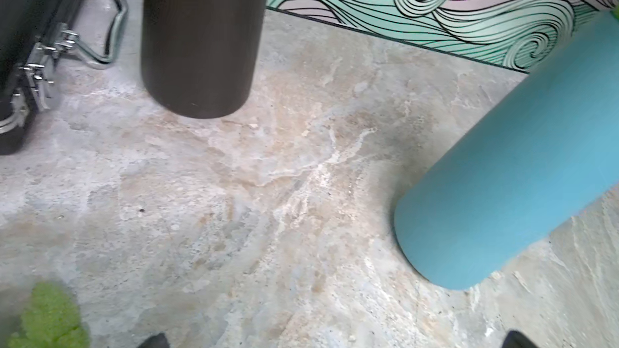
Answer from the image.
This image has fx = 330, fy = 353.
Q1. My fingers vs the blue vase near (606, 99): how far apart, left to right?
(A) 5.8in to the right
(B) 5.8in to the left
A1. A

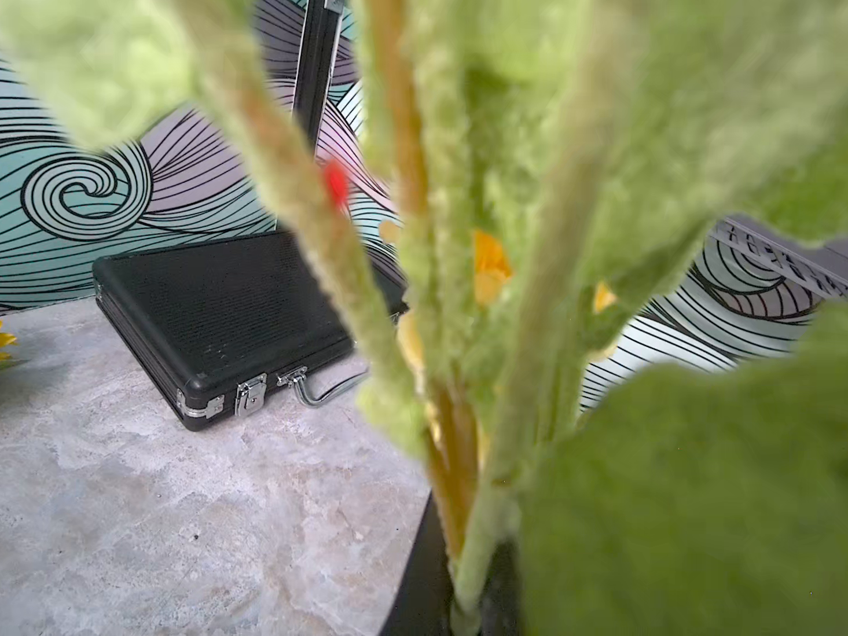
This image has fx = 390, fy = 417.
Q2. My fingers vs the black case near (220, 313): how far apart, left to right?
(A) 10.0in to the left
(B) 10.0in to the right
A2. A

